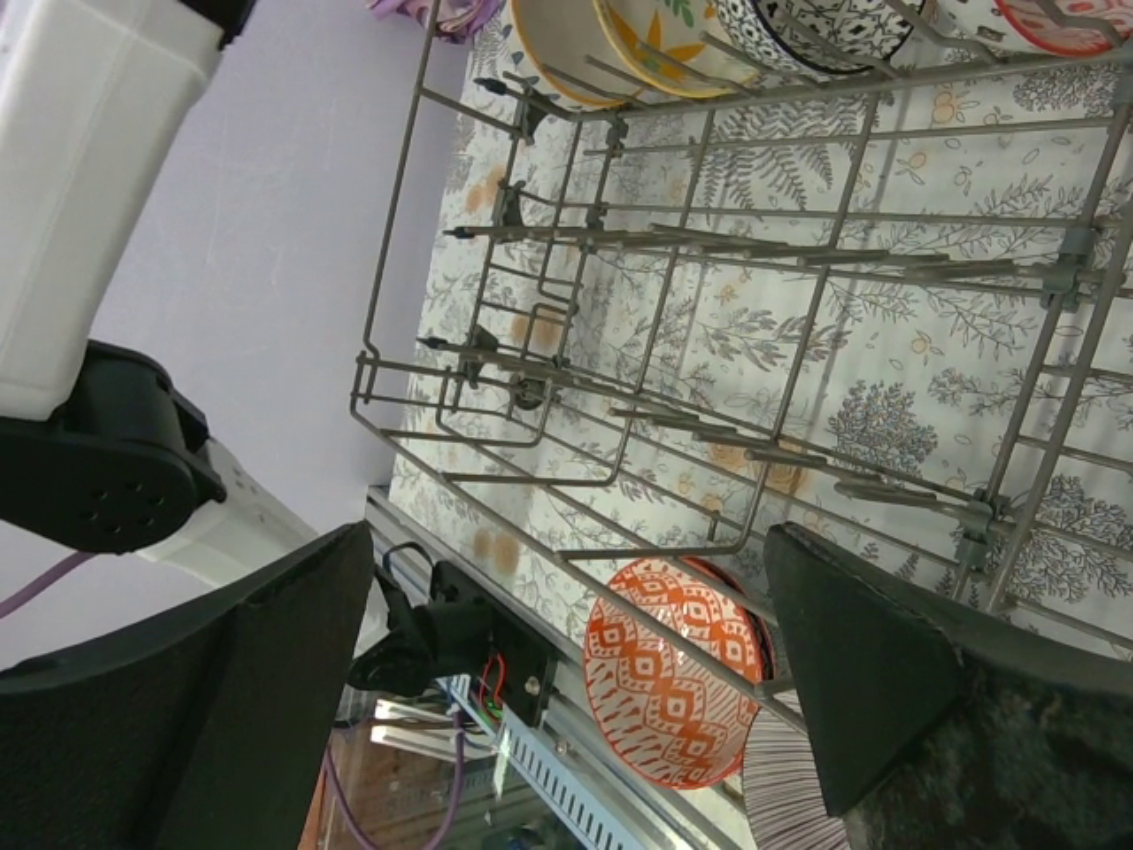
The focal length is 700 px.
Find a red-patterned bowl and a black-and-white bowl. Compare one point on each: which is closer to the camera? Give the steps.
Red-patterned bowl: at (666, 716), depth ≈ 40.3 cm
Black-and-white bowl: at (863, 27), depth ≈ 31.8 cm
Depths: 31.8 < 40.3
Closer: black-and-white bowl
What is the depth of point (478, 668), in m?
0.61
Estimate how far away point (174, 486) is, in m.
0.33
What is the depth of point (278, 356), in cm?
76.5
